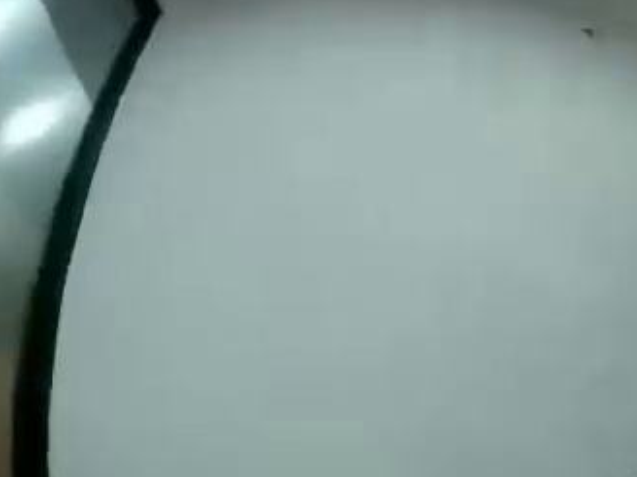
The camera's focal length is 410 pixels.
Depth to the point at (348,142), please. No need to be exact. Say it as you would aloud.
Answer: Eighty-eight centimetres.
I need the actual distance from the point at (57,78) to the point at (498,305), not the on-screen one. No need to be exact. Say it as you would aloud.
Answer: One hundred four centimetres.
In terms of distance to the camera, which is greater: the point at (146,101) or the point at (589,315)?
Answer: The point at (146,101).
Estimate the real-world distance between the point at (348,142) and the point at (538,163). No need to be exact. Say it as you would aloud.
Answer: Forty-five centimetres.
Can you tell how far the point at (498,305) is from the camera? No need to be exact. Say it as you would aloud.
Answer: Sixty-nine centimetres.
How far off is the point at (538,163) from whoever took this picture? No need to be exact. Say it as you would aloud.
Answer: Eighty-six centimetres.
